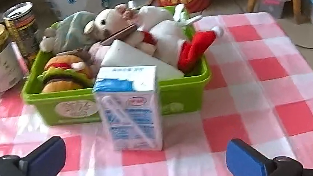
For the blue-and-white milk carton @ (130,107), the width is 0.065 m.
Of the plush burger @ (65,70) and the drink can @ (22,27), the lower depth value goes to the plush burger.
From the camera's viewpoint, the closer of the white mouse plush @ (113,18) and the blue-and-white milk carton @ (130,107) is the blue-and-white milk carton.
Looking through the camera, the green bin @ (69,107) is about 0.363 m away.
